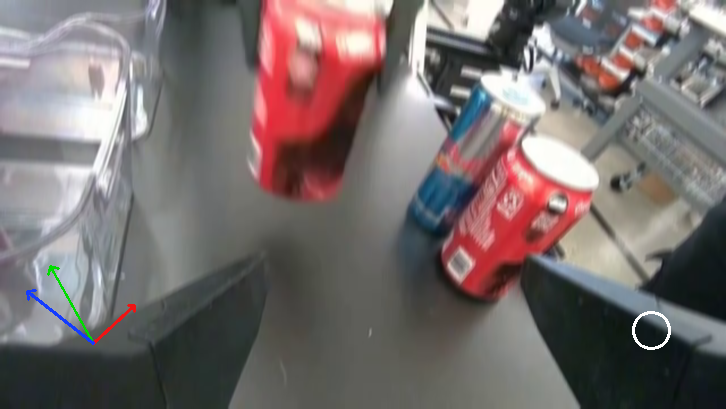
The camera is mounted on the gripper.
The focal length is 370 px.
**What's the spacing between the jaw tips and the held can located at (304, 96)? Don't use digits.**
Four inches.

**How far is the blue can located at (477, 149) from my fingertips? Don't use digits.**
Eight inches.

